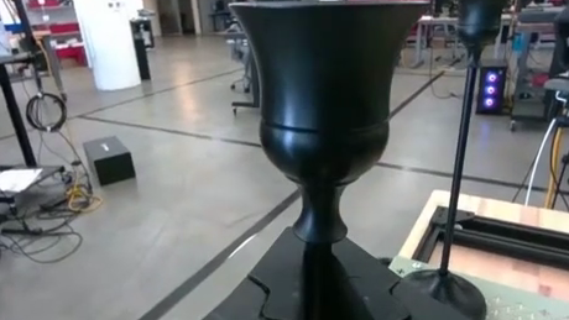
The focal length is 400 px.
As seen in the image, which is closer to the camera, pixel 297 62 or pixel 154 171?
pixel 297 62

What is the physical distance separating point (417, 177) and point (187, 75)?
4.358 m

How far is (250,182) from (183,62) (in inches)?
173.35

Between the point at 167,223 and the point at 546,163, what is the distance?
6.375 feet

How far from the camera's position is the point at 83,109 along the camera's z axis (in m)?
4.940

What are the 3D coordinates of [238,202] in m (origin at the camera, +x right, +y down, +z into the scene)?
(-0.301, 0.273, 2.583)

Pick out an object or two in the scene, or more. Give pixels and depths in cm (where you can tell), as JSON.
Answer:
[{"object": "thin stem", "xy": [314, 273]}, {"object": "cup", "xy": [328, 73], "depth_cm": 7.8}]

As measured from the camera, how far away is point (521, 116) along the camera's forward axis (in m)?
3.608

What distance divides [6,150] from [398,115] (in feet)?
11.931

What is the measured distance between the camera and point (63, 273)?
1.970 m

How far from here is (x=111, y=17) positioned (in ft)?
17.591

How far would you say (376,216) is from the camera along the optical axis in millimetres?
2325

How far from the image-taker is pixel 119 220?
2.441m

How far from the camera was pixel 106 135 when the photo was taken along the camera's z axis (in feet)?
13.156

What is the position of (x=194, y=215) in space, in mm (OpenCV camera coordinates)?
(-555, 345, 2457)

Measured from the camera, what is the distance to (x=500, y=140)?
10.881 feet

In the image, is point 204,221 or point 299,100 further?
point 204,221

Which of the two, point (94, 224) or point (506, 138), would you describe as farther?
point (506, 138)
